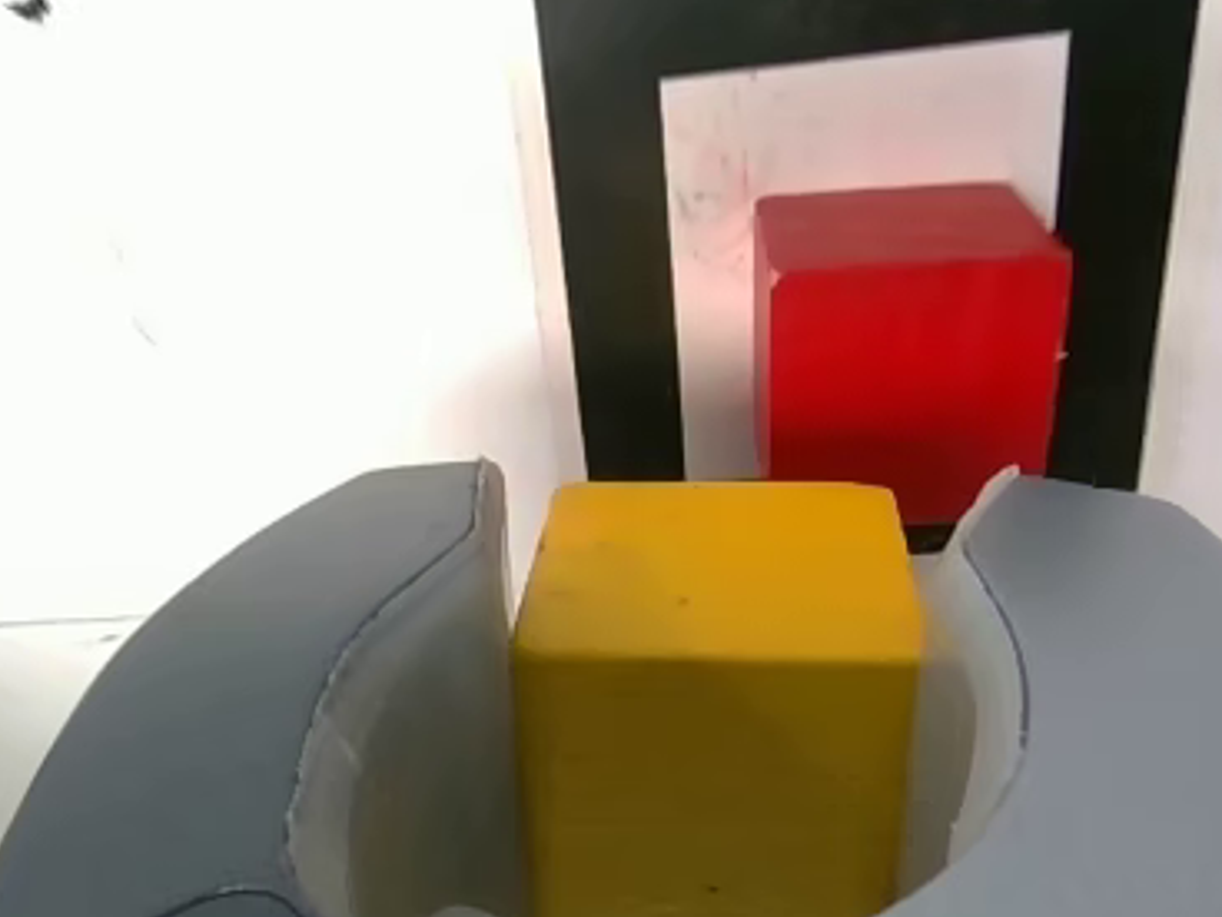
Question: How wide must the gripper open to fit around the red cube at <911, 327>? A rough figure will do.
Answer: Probably around 4 centimeters.

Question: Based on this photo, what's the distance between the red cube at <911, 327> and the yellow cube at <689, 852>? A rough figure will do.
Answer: Approximately 9 centimeters.

